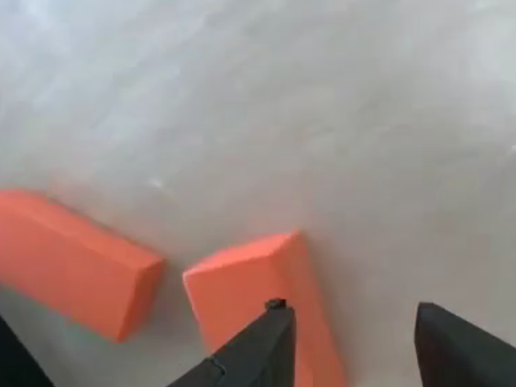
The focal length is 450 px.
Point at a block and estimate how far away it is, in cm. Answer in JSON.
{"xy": [43, 251], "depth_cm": 14.7}
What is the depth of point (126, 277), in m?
0.14
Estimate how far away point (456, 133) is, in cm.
13.8
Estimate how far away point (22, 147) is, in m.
0.16
